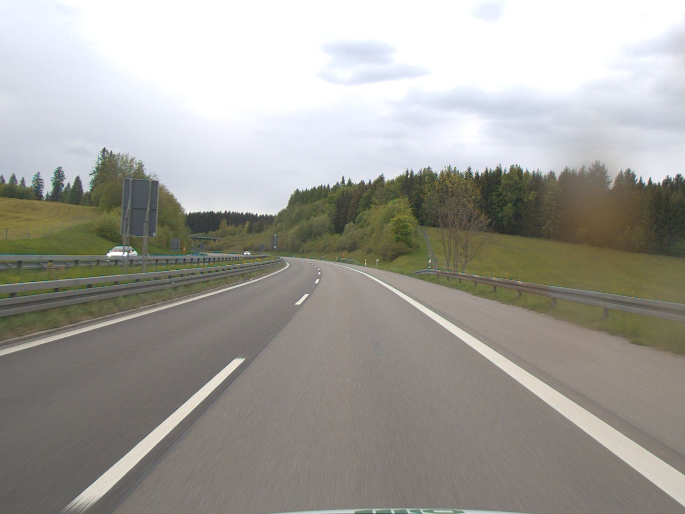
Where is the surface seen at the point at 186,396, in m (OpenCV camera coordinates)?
(-1.70, 1.45, 7.64)

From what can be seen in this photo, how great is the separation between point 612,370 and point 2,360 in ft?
28.6

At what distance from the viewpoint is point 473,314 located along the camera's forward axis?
18406 millimetres

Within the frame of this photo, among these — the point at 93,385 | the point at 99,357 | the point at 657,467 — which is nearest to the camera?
the point at 657,467

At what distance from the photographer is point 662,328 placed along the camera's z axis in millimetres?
12954

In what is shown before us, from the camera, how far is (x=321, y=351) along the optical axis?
11.2 m

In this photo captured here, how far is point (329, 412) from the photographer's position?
684 centimetres

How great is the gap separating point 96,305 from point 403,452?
13330 mm

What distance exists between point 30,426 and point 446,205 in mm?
55034

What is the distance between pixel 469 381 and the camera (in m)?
8.49

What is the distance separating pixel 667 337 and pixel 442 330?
14.3 ft

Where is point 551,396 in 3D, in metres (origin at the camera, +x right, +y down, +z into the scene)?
(2.32, 1.47, 7.59)

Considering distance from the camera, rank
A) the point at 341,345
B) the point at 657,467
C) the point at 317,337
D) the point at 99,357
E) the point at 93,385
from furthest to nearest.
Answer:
the point at 317,337, the point at 341,345, the point at 99,357, the point at 93,385, the point at 657,467

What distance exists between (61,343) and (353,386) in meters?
6.65

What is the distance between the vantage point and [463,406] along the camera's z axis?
714 cm

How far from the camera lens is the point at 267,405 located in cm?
714

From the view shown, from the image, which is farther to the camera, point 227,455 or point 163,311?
point 163,311

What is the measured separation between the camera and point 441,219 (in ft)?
206

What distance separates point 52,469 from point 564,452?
3868mm

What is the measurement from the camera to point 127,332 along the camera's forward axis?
14206 millimetres

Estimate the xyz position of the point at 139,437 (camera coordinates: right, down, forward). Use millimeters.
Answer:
(-1702, 1450, 5899)

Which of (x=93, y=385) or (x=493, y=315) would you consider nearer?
(x=93, y=385)

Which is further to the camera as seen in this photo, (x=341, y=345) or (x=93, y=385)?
(x=341, y=345)
